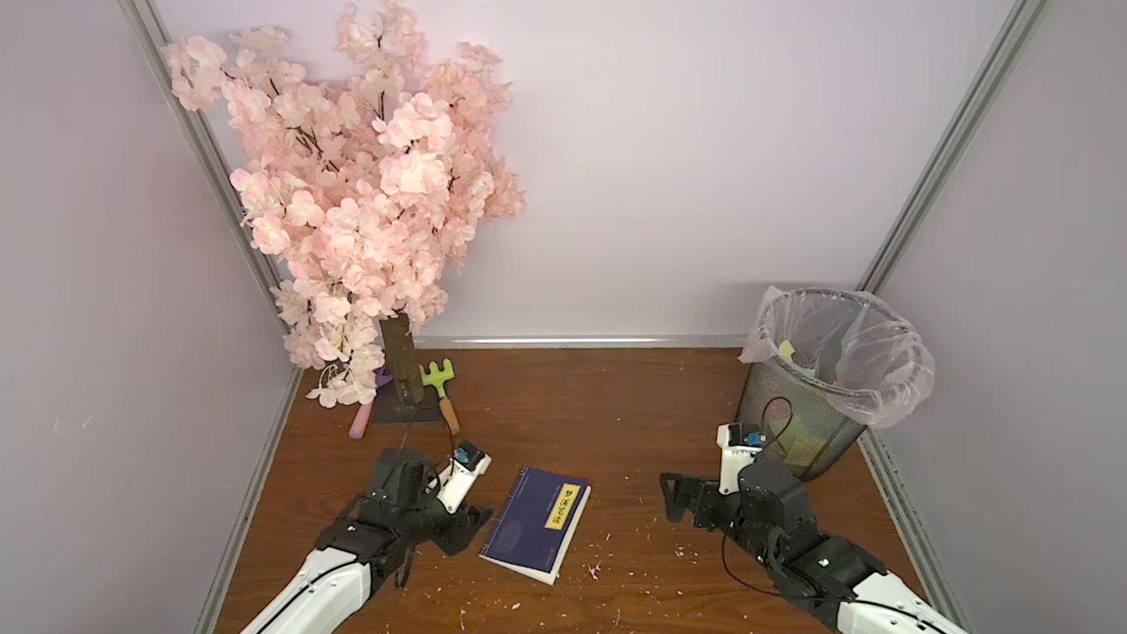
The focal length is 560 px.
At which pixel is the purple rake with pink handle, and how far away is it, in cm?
(358, 426), 107.5 cm
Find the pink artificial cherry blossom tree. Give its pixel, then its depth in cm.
(378, 175), 63.1 cm
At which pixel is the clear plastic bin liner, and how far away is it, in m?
(862, 356), 0.936 m
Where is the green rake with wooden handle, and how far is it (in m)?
(436, 376), 1.160 m
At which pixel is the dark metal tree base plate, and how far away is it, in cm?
(394, 403), 113.1 cm
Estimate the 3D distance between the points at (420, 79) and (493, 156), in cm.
16.8
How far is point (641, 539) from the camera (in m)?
0.949
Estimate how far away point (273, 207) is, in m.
0.648
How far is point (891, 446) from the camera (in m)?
1.106
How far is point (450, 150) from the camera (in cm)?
59.5
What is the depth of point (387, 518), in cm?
65.3
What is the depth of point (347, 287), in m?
0.650
